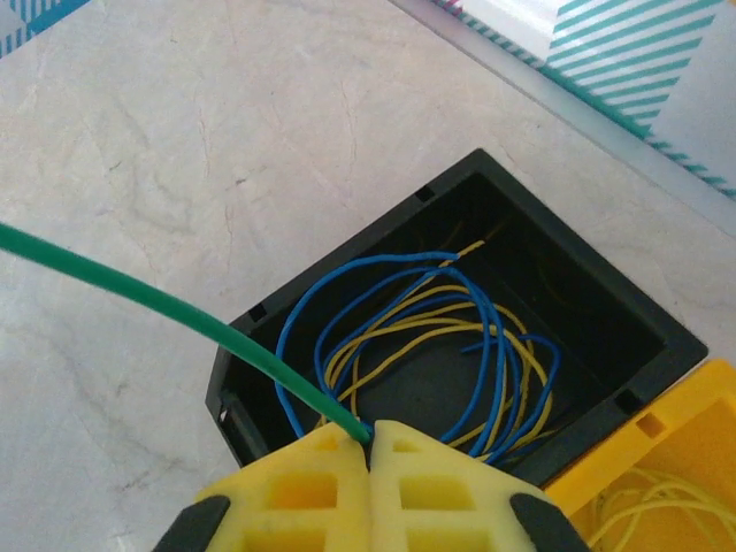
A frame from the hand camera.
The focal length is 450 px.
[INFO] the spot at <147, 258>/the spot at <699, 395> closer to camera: The spot at <699, 395>.
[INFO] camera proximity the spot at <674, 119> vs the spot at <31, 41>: The spot at <674, 119>.
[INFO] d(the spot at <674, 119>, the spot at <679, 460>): 0.202 m.
